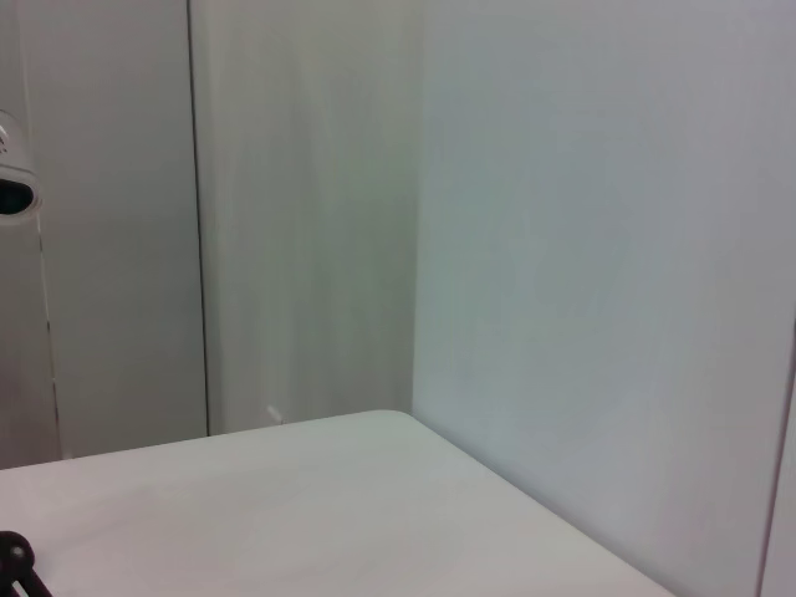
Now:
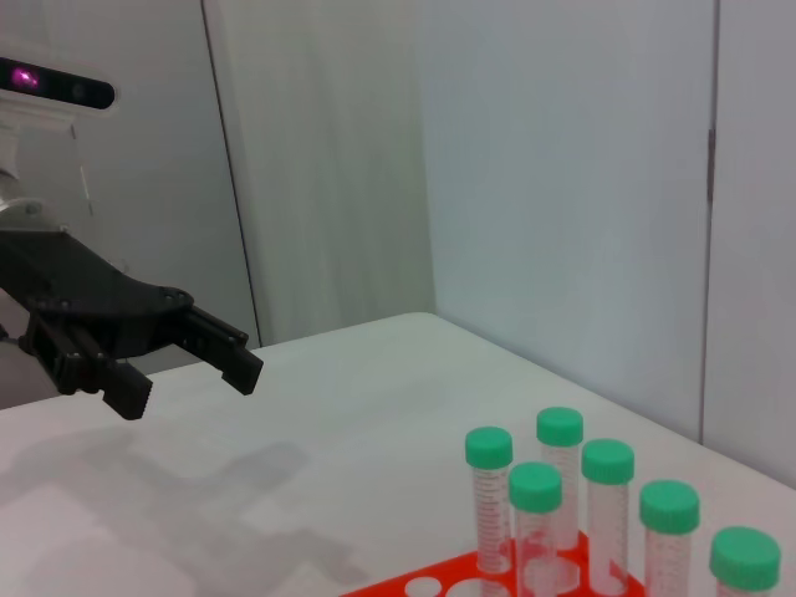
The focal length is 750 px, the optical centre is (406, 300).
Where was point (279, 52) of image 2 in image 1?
[263, 107]
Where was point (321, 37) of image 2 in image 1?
[311, 95]
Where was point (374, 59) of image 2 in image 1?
[368, 123]
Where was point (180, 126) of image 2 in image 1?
[148, 172]
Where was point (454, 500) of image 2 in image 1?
out of view
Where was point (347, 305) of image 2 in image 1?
[307, 384]
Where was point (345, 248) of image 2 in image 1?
[312, 322]
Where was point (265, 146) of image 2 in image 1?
[237, 202]
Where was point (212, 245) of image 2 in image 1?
[165, 301]
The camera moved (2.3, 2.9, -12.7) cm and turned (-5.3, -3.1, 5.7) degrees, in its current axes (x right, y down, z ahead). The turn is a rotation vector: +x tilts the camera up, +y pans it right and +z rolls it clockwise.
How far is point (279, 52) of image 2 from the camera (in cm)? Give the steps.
In image 1: (263, 107)
Lens distortion: small
Without the rotation = (263, 107) rotated by (5.3, 3.1, -5.7) degrees = (279, 47)
Disparity in y = 47 - 52 = -5 px, too small to triangulate
Depth by eye ~ 148.9 cm
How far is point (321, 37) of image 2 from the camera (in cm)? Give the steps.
In image 1: (311, 95)
Lens distortion: small
Without the rotation = (311, 95) rotated by (5.3, 3.1, -5.7) degrees = (326, 29)
Disparity in y = 29 - 37 = -8 px, too small to triangulate
Depth by eye ~ 129.2 cm
